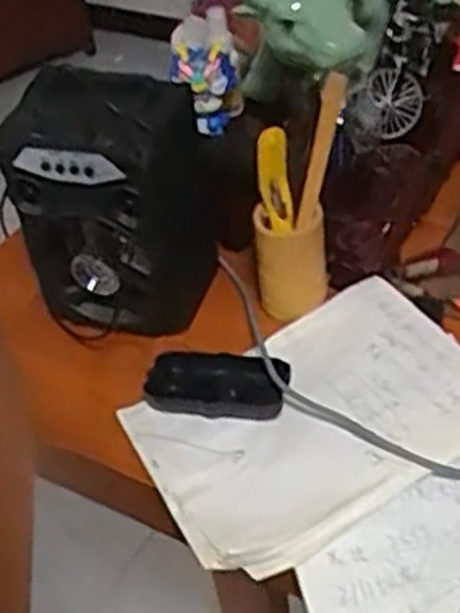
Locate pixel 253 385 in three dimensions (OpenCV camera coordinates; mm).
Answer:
(18, 61, 702)

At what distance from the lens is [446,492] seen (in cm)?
64.8

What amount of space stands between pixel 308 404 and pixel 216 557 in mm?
138

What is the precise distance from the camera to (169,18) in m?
2.167

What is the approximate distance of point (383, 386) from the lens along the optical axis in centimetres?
69.5

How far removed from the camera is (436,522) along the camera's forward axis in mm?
636

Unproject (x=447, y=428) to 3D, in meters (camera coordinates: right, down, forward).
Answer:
(0.159, 0.090, 0.662)

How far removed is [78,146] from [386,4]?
1.010 ft

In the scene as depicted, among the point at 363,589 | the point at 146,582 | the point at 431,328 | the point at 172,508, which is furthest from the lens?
the point at 146,582

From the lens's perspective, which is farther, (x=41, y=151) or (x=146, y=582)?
(x=146, y=582)

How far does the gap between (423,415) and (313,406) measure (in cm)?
8.2

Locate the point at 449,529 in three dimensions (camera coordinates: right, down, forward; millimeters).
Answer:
(154, 156, 631)

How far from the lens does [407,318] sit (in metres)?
0.743

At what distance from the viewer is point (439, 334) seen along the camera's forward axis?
28.77 inches

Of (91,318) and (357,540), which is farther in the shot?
(91,318)

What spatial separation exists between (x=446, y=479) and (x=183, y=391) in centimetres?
21.3

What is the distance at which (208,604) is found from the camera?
4.342ft

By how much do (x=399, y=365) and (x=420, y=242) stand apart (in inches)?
5.74

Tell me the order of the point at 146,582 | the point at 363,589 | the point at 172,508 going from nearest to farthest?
the point at 363,589, the point at 172,508, the point at 146,582

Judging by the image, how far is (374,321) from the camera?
0.743 meters

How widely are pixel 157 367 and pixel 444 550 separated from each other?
0.264 metres

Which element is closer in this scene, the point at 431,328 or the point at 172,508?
the point at 172,508

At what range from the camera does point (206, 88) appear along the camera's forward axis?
78.6cm
